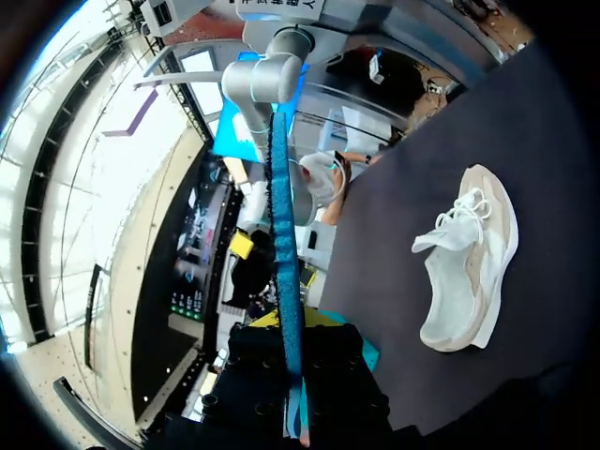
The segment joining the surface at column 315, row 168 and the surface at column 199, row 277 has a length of 608 centimetres.
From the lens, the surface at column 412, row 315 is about 35 centimetres away.
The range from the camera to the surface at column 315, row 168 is 134 centimetres.
